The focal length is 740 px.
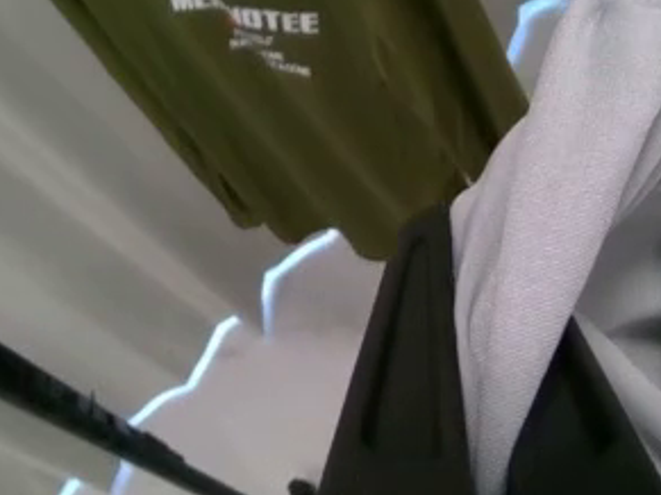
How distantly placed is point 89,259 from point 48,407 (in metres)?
0.698

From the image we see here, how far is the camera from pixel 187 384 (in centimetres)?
153.3

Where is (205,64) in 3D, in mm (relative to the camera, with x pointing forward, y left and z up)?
(640, 105, 156)

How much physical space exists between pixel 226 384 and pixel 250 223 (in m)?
0.722

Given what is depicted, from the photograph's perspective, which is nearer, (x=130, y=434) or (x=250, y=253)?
(x=130, y=434)

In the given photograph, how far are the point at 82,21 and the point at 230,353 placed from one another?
0.988 m

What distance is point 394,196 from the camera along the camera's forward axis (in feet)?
2.356

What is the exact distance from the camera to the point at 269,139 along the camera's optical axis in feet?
2.300

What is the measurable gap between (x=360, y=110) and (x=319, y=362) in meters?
0.853

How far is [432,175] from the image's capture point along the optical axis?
0.685 m

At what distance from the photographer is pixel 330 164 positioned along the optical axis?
2.342ft

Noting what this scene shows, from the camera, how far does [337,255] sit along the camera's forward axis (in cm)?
154.1

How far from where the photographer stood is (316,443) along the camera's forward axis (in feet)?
4.285

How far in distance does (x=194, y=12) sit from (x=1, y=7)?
1.973 feet

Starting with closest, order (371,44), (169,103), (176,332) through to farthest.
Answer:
(371,44) < (169,103) < (176,332)

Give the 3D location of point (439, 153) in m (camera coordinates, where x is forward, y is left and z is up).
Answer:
(0.646, -0.097, 0.083)

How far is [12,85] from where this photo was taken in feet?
3.612

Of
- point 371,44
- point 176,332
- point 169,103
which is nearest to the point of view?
point 371,44

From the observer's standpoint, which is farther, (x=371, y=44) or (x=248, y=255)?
(x=248, y=255)

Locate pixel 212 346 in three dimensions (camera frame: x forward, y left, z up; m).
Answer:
(1.552, 0.241, -0.206)

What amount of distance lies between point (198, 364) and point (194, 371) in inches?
0.64

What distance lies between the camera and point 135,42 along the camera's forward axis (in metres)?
0.642
